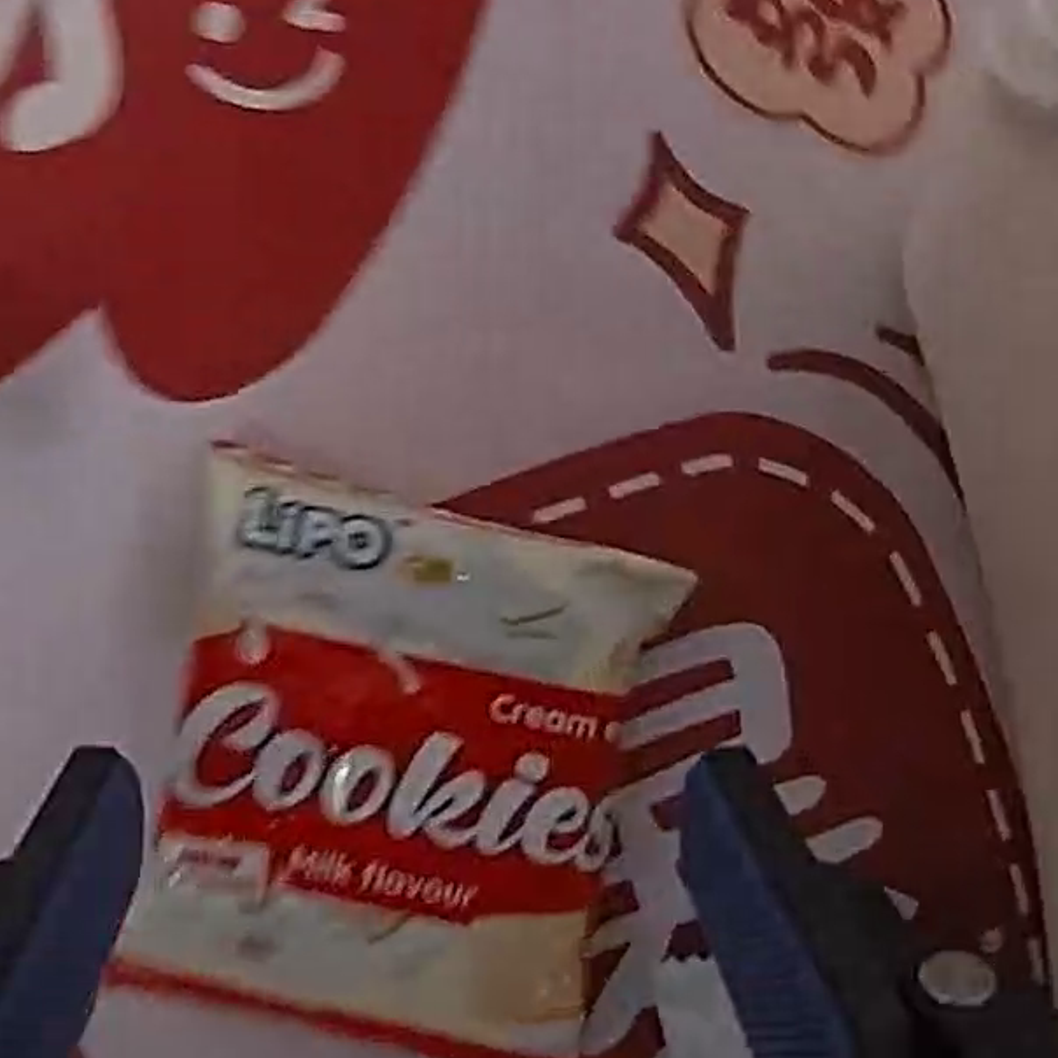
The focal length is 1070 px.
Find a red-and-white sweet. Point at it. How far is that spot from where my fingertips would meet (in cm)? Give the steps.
Where the fingertips would meet: at (418, 780), depth ≈ 12.9 cm
Red-and-white sweet: at (382, 832), depth ≈ 13.2 cm
Ahead = object depth - fingertip depth = 13.2 - 12.9 = 0.3 cm
Right of the fingertips ≈ -0.4 cm
Down from the fingertips ≈ 0.8 cm
Straight-line distance = sqrt(ahead^2 + right^2 + down^2) = sqrt(0.3^2 + (-0.4)^2 + 0.8^2) = 0.9 cm
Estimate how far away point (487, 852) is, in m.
0.13
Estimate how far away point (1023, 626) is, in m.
0.13
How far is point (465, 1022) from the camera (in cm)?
13.1
